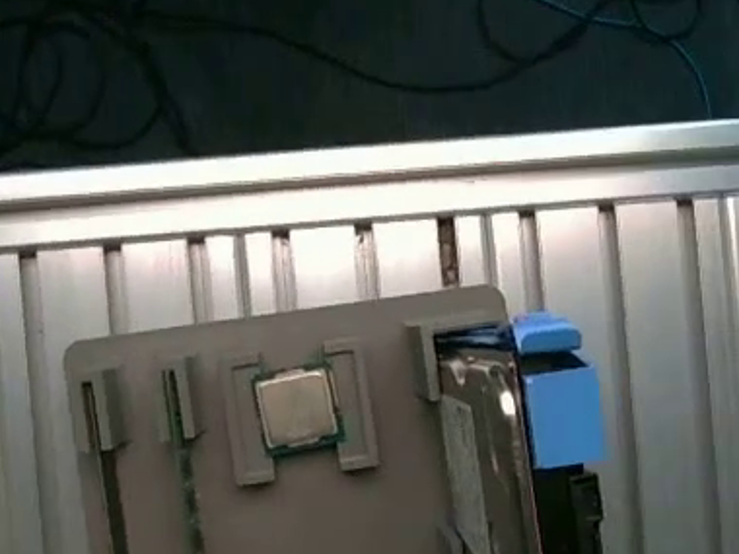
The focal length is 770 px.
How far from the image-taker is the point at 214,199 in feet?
1.22

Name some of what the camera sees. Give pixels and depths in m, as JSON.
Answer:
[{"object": "chip", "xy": [300, 411], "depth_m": 0.346}, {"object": "disk", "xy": [487, 459], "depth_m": 0.246}, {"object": "grey tray", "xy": [308, 537], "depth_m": 0.352}]

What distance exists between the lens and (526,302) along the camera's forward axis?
1.241ft

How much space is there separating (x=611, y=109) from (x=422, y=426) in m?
1.07

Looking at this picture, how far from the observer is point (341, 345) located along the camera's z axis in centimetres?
35.0

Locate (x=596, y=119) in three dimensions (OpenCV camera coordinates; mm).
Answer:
(374, -259, 1293)

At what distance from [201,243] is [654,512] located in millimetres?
257

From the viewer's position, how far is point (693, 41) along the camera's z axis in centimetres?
131.4

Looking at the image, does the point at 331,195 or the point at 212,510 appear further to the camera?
the point at 331,195

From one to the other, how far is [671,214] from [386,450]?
0.18 meters

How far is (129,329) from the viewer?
36.5cm

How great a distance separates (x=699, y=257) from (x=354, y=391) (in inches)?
7.27

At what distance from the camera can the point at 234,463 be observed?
34.5 cm

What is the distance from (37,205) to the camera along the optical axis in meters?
0.36

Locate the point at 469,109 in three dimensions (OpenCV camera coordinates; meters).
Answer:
(0.162, -0.270, 1.273)

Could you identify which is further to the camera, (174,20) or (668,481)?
(174,20)

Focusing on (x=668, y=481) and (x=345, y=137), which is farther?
(x=345, y=137)

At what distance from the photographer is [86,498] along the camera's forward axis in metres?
0.35
